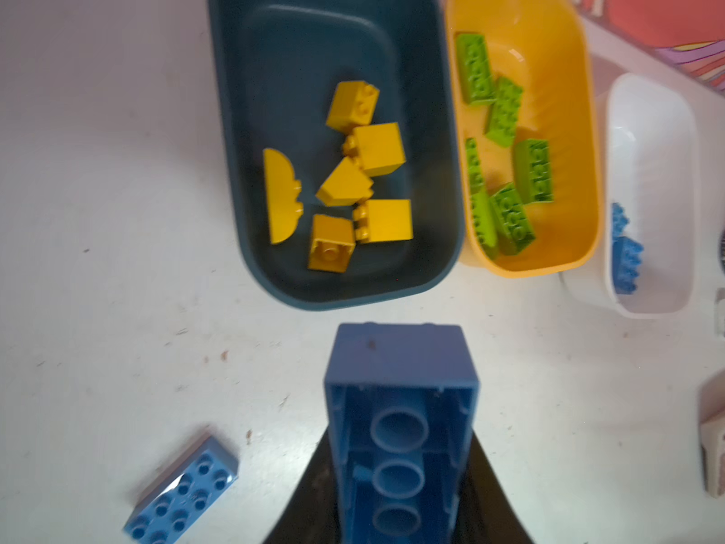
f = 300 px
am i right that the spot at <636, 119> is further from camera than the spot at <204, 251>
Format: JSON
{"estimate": true}
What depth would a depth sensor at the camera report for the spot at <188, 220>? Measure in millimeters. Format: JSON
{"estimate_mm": 241}
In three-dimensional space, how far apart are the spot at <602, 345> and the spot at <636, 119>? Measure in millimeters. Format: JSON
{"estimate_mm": 276}
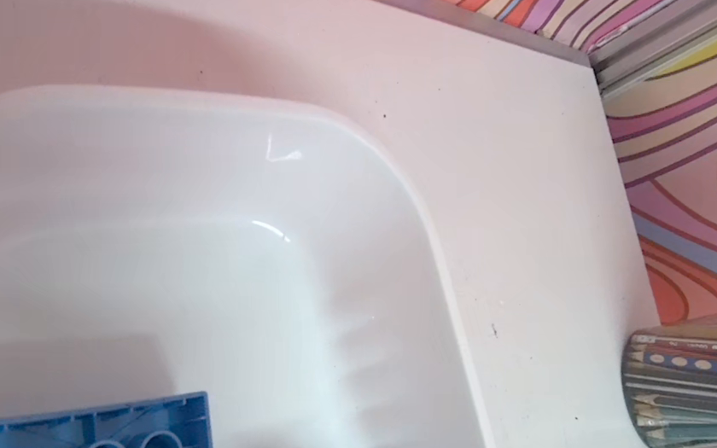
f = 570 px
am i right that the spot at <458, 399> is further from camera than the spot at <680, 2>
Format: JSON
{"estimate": false}
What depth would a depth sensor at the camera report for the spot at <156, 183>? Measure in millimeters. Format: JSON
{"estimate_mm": 188}
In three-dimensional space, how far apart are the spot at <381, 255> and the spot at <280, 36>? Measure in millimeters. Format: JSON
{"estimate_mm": 123}
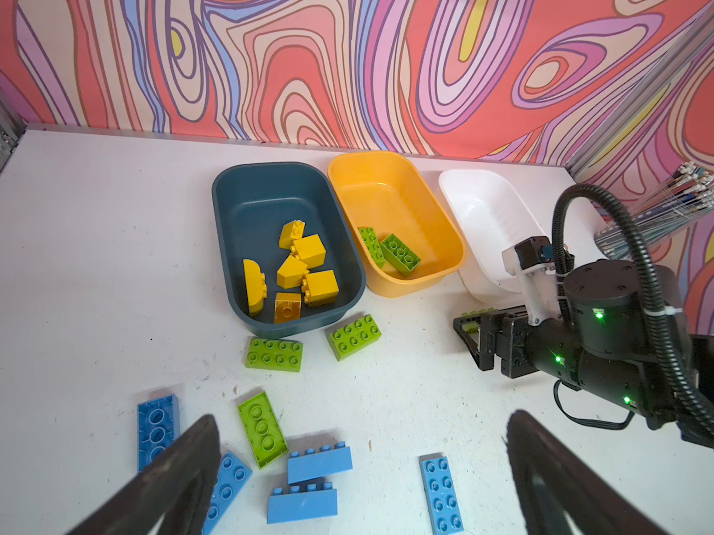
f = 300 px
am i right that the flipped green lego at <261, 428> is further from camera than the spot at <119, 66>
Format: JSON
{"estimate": false}
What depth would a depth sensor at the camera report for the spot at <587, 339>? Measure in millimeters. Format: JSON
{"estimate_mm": 258}
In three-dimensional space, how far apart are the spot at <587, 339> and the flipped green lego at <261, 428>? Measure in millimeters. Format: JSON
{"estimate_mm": 325}
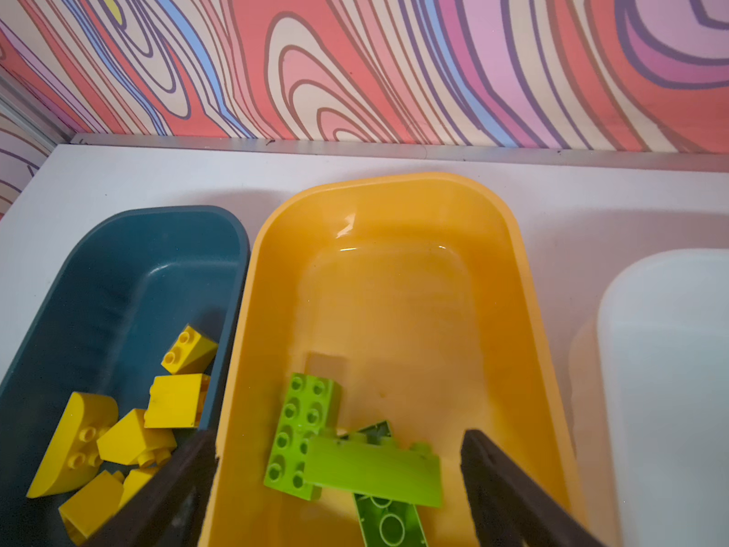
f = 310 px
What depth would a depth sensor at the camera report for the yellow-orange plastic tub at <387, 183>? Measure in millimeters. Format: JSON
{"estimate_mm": 210}
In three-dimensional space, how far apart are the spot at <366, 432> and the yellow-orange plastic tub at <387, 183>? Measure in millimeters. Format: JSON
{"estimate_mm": 155}
